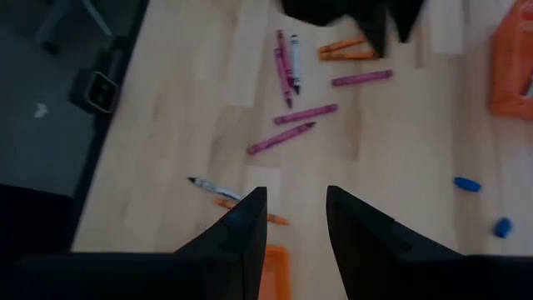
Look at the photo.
<question>from the fingertips, is the magenta crayon at (293, 132) under 0.4 m away
True or false?</question>
<answer>True</answer>
<question>From where this photo was taken, how far away is the purple crayon at (330, 108)? Answer in a sentence.</question>
<answer>From the look of it, the purple crayon at (330, 108) is 0.350 m from the camera.</answer>
<question>Does the ray from the fingers go within 0.03 m of the purple crayon at (330, 108)? True or false?</question>
<answer>False</answer>
